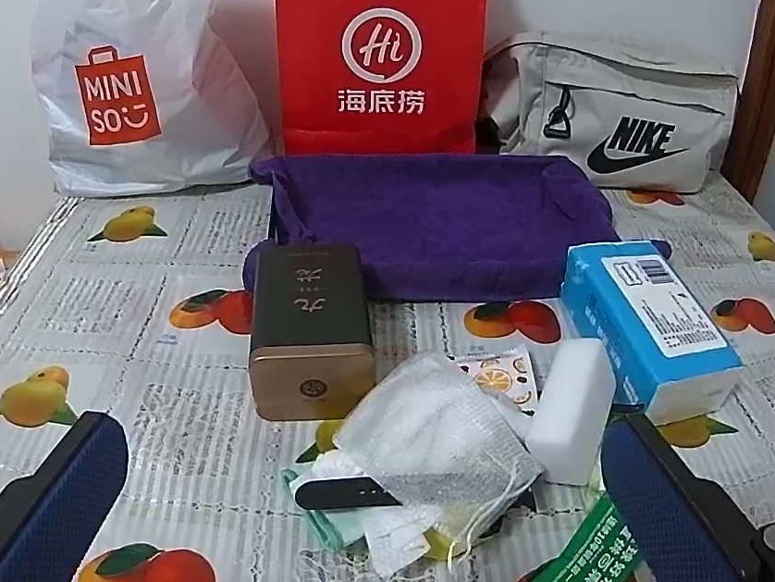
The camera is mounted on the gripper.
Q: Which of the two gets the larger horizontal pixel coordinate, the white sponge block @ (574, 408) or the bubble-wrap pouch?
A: the white sponge block
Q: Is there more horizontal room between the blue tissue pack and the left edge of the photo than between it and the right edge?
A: yes
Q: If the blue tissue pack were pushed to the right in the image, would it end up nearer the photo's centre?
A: no
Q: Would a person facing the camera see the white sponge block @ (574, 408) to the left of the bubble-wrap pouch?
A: yes
